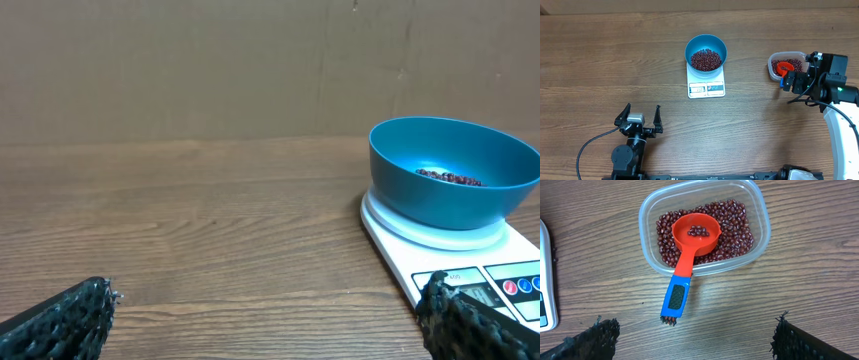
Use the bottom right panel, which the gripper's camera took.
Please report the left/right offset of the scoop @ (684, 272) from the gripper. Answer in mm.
Left 16 millimetres
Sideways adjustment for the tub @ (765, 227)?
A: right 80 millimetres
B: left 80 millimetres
A
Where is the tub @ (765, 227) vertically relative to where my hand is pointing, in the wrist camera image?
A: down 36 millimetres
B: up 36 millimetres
B
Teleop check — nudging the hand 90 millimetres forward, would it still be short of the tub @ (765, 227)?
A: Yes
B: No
A
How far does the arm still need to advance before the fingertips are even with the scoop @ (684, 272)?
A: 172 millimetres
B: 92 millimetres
B
